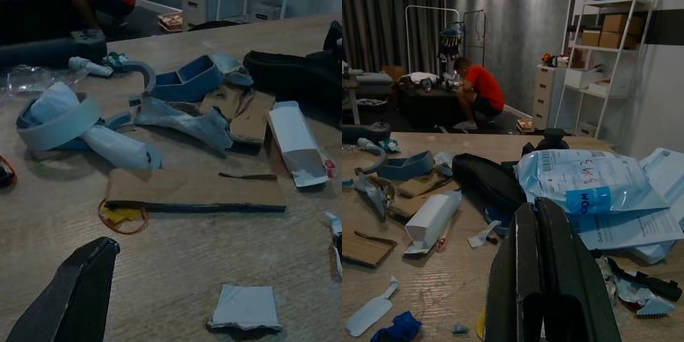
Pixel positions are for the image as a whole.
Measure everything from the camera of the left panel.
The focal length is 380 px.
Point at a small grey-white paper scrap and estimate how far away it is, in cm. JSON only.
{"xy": [243, 308], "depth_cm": 23.2}
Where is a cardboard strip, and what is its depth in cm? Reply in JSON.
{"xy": [192, 191], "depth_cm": 31.0}
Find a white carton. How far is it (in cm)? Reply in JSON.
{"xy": [298, 143], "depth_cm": 33.7}
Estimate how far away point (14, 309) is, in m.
0.237
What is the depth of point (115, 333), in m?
0.223
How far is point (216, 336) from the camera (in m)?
0.220
